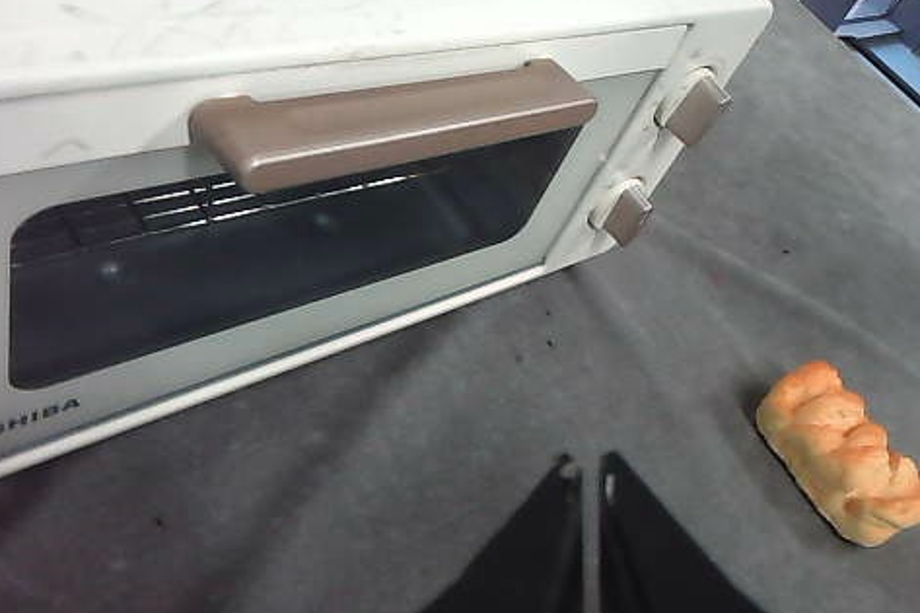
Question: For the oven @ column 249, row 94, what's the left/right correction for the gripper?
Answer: About 9.3 centimeters left.

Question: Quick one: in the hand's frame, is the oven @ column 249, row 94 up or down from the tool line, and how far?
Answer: It's 3.2 centimeters up.

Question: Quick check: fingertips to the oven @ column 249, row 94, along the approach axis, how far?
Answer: I'd say 13.6 centimeters.

